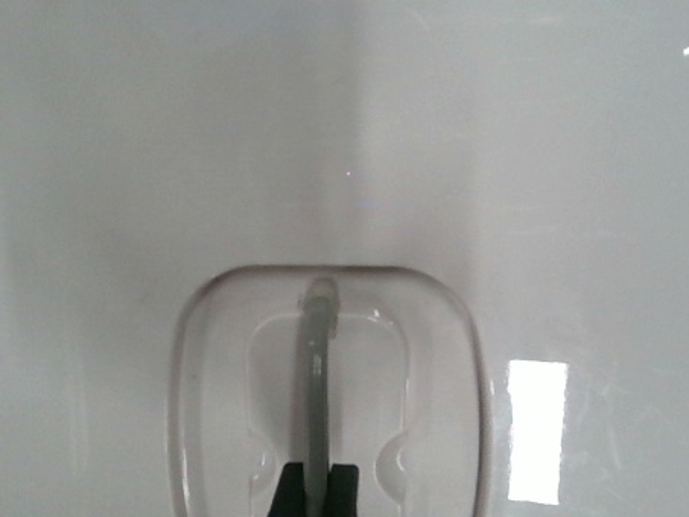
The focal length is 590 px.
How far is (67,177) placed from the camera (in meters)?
0.20

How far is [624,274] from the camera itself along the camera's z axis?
19.3 centimetres

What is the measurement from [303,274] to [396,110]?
0.06 meters

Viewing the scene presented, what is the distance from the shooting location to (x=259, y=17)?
0.620 feet

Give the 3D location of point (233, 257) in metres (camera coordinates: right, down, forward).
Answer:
(-0.038, 0.000, 0.206)

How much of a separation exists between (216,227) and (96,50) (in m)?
0.07

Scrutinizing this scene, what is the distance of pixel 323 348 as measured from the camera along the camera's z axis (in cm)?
19.7

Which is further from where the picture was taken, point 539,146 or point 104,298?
point 104,298

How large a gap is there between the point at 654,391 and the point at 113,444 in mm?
195

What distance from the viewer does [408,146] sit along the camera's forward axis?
193 millimetres

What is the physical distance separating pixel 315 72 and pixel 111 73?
0.219 ft

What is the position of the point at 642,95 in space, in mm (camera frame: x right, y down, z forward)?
(92, -50, 183)

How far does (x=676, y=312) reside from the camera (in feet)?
0.63

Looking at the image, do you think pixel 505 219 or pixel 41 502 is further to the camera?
pixel 41 502

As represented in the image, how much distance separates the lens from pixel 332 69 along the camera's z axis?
7.48 inches

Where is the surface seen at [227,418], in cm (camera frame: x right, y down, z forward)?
(-4.3, 5.9, 21.2)

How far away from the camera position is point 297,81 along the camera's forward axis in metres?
0.19

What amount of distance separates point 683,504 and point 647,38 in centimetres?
15.8

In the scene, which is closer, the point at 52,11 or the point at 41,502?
the point at 52,11

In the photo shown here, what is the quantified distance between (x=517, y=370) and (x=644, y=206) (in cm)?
6.8

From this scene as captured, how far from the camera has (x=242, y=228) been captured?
0.668 ft
